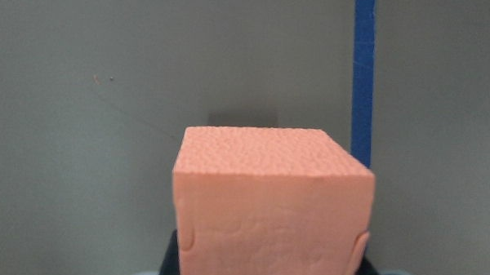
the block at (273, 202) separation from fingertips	2 inches
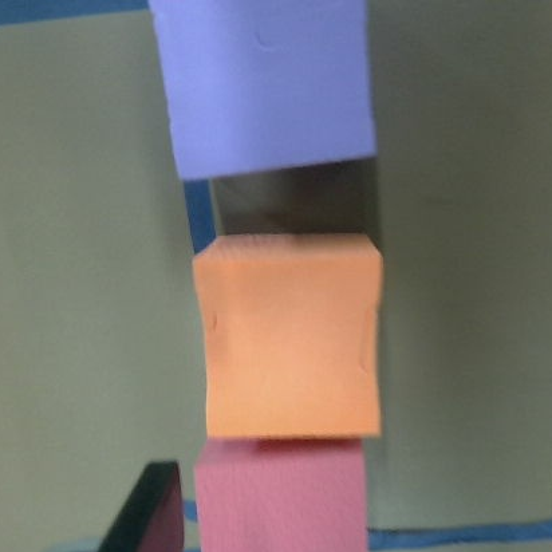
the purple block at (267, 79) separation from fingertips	4 inches
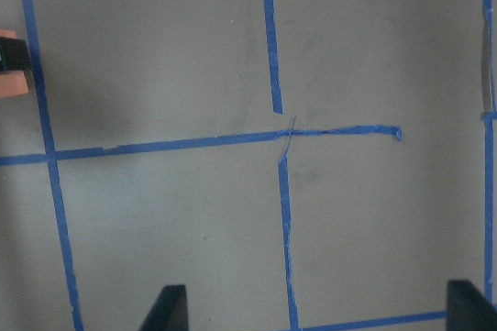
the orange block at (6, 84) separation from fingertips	14 inches
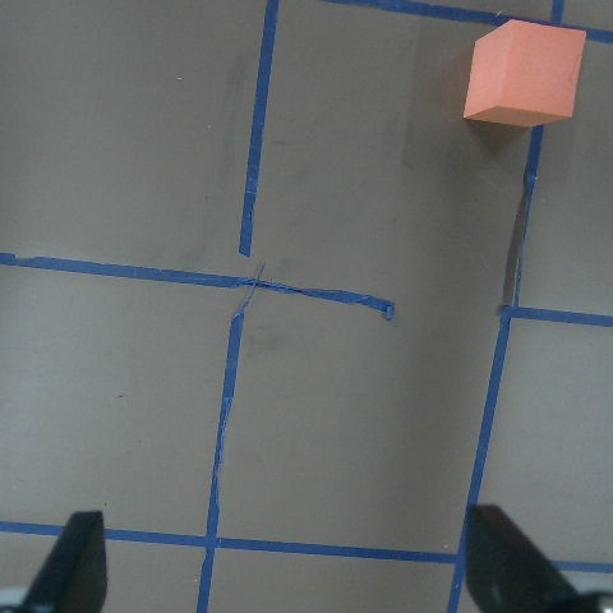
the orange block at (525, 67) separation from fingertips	16 inches
